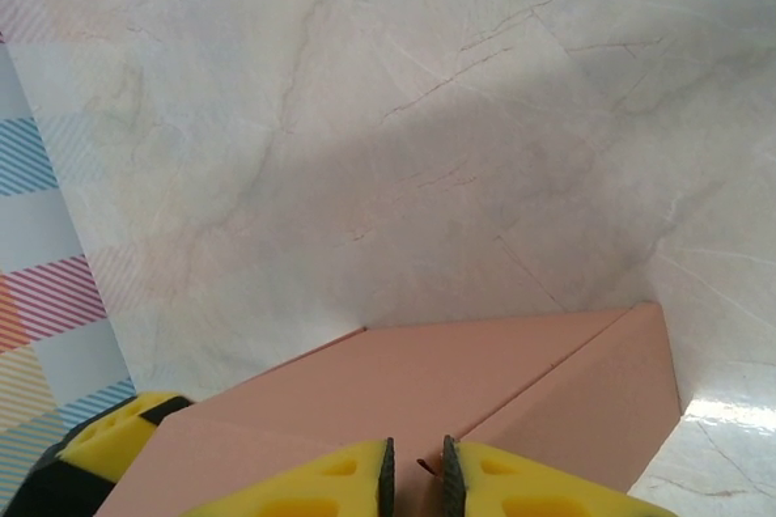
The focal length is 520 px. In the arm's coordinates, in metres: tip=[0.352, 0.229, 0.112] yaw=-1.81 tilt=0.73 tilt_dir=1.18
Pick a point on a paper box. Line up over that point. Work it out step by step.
Paper box: at (458, 376)
Where the gripper would land: (437, 453)
Gap right in the image ≈ -0.025 m, after correcting for the viewing angle (in raw pixels, the point is right of the landing spot)
Gap up in the image ≈ -0.012 m, after correcting for the viewing angle (in raw pixels, the point is above the landing spot)
Image right, in the arm's axes = (cos(yaw), sin(yaw)) = (cos(-1.81), sin(-1.81)) = (-0.237, -0.972)
Image up, in the arm's axes = (-sin(yaw), cos(yaw)) = (0.972, -0.237)
Move = gap right * image right + gap up * image up = -0.025 * (-0.237, -0.972) + (-0.012) * (0.972, -0.237) = (-0.006, 0.027) m
New position = tip + move = (0.352, 0.229) + (-0.006, 0.027) = (0.346, 0.256) m
Length of the move = sqrt((-0.006)^2 + 0.027^2) = 0.028 m
Already lined up (within 0.02 m)? 0.028 >= 0.02, so no
